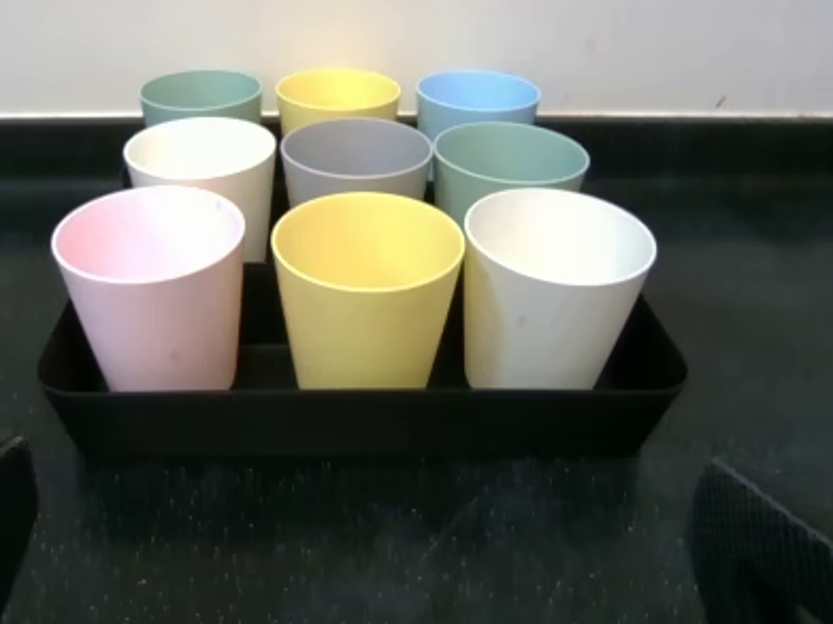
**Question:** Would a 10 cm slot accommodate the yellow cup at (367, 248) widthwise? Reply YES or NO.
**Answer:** YES.

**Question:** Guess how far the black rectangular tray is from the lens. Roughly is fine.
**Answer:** 27 cm.

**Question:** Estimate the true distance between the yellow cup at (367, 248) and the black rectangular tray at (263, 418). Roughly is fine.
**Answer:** 8 cm.

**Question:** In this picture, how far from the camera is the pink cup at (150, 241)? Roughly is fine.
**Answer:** 31 cm.

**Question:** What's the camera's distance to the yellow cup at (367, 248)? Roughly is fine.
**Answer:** 30 cm.

